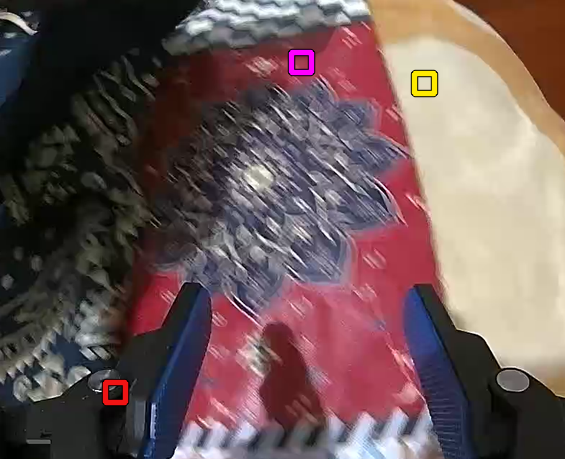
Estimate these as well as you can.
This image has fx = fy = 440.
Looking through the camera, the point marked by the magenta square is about 23 cm away.
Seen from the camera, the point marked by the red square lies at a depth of 8 cm.
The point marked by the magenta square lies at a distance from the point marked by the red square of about 20 cm.
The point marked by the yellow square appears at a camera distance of 21 cm.
